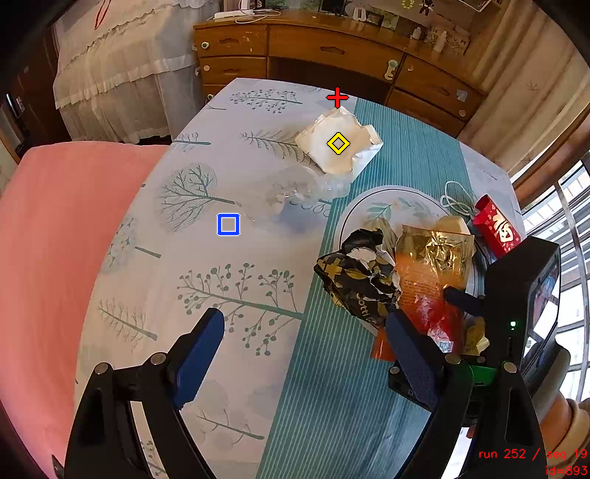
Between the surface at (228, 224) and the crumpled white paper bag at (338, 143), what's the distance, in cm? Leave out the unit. 14.9
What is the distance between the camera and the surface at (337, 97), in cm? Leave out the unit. 34.3
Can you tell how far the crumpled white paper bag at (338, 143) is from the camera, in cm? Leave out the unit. 23.0
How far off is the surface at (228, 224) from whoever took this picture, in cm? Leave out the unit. 22.8
